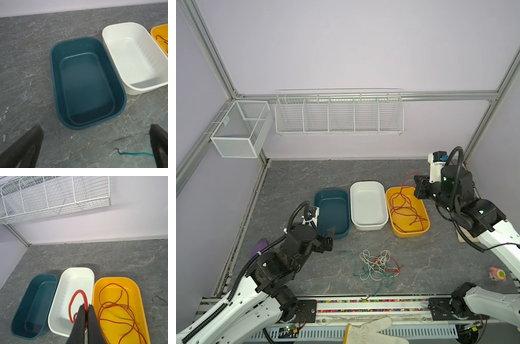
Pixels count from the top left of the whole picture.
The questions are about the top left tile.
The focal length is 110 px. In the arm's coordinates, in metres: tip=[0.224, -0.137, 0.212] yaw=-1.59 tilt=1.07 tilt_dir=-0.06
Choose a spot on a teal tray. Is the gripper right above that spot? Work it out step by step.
Teal tray: pixel (88, 84)
Going straight down, the gripper lands at: (87, 143)
Offset right in the picture ≈ -0.001 m
Offset up in the picture ≈ 0.146 m
Picture right, in the arm's axes = (cos(yaw), sin(yaw)) = (cos(-1.59), sin(-1.59)) = (-0.019, -1.000)
Picture up, in the arm's axes = (-sin(yaw), cos(yaw)) = (1.000, -0.019)
Move = offset right × picture right + offset up × picture up = -0.001 × (-0.019, -1.000) + 0.146 × (1.000, -0.019) = (0.146, -0.002) m
Goal = tip + move = (0.224, -0.137) + (0.146, -0.002) = (0.370, -0.139) m
Length of the move = √(0.146² + (-0.002)²) = 0.146 m
Lined up (within 0.02 m)? 0.146 ≥ 0.02, so no
